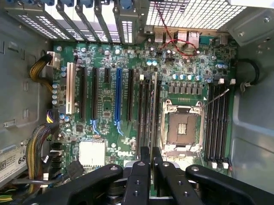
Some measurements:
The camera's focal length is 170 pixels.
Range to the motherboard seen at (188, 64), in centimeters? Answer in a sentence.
In this image, the depth of the motherboard seen at (188, 64) is roughly 29.6 cm.

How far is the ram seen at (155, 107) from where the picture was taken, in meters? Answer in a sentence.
From the viewpoint of this photo, the ram seen at (155, 107) is 0.297 m away.

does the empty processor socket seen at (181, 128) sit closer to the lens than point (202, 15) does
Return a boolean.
False

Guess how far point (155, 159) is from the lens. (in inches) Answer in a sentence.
The camera is separated from point (155, 159) by 5.0 in.

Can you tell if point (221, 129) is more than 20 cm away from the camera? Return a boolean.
True

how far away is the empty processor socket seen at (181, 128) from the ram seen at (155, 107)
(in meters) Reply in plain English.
Straight-line distance, the ram seen at (155, 107) to the empty processor socket seen at (181, 128): 0.062 m.

